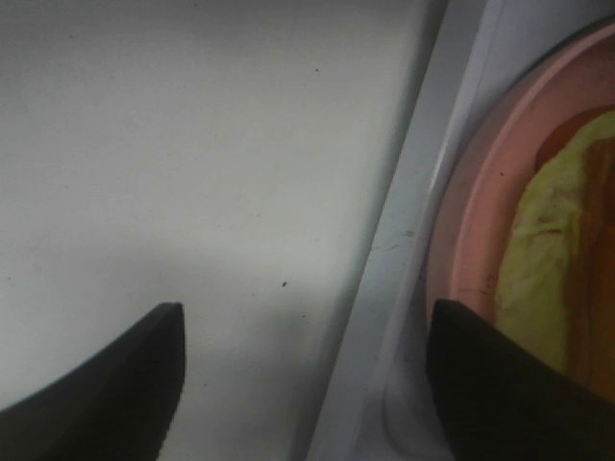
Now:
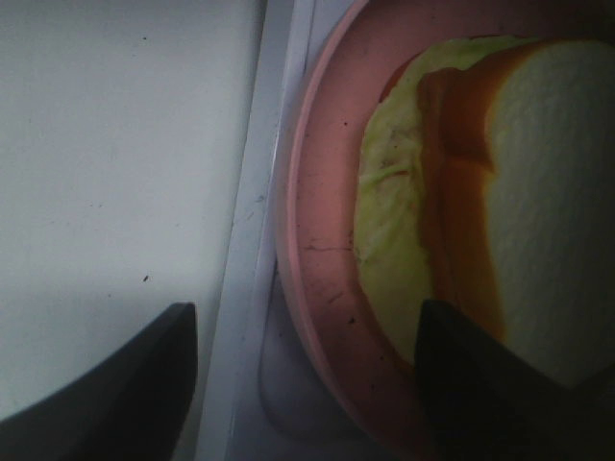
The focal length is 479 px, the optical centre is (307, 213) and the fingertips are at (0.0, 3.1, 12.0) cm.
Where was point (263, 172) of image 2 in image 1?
[414, 209]
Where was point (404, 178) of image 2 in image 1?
[557, 236]
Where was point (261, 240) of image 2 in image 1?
[405, 272]
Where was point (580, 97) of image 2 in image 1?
out of view
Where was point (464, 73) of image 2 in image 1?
out of view
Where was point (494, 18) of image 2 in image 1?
out of view
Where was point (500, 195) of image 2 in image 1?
out of view
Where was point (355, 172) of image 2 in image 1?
[505, 222]
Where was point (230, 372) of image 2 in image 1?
[358, 384]
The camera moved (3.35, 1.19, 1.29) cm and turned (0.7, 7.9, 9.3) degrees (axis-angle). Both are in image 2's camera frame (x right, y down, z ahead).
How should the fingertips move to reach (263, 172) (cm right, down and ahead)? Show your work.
In image 1: (414, 209)
Lens distortion: small
With the camera's turn undone = (414, 209) rotated by (-0.7, -7.9, -9.3) degrees = (345, 203)
Shift in x = 345 − 263 = 82 px
Pixels from centre = 345 − 307 = 38 px
Depth = (focal length × move right − pixels from centre × move ahead) ÷ shift = (479 × 3.35 − 38 × 1.29) ÷ 82 = (1604.65 − 49.02) ÷ 82 = 1555.63 ÷ 82 = 19.0 cm
Right of the camera = (x − centre x) × depth ÷ focal length = (263 − 307) × 19.0 ÷ 479 = -1.7 cm
Down from the camera = (y − centre y) × depth ÷ focal length = (172 − 213) × 19.0 ÷ 479 = -1.6 cm
From the fingertips = (right, down, depth) − fingertips = (-1.7, -1.6, 19.0) − (0.0, 3.1, 12.0) = (-1.7, -4.7, 7.0) cm
Would the fingertips close on that exact spot? no
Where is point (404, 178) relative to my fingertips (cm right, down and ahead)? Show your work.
In image 1: (557, 236)
Lens distortion: small
With the camera's turn undone = (557, 236) rotated by (-0.7, -7.9, -9.3) degrees = (479, 207)
Shift in x = 479 − 404 = 75 px
Pixels from centre = 479 − 307 = 172 px
Depth = (focal length × move right − pixels from centre × move ahead) ÷ shift = (479 × 3.35 − 172 × 1.29) ÷ 75 = (1604.65 − 221.88) ÷ 75 = 1382.77 ÷ 75 = 18.4 cm
Right of the camera = (x − centre x) × depth ÷ focal length = (404 − 307) × 18.4 ÷ 479 = 3.7 cm
Down from the camera = (y − centre y) × depth ÷ focal length = (178 − 213) × 18.4 ÷ 479 = -1.3 cm
From the fingertips = (right, down, depth) − fingertips = (3.7, -1.3, 18.4) − (0.0, 3.1, 12.0) = (3.7, -4.4, 6.4) cm
Would the fingertips close on that exact spot? no
